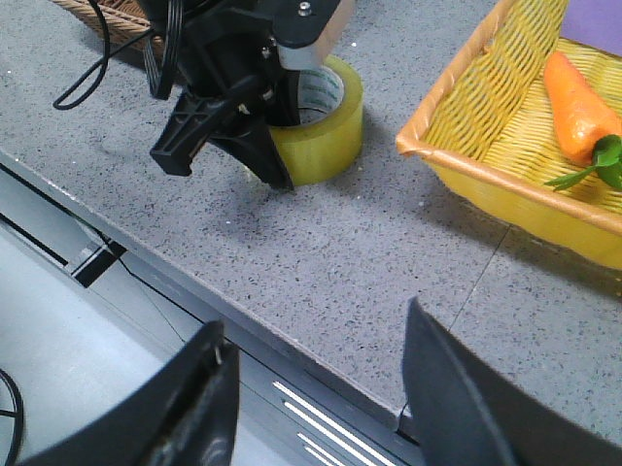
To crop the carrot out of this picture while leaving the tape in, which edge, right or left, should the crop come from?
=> right
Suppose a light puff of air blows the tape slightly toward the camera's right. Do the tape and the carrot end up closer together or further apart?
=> closer together
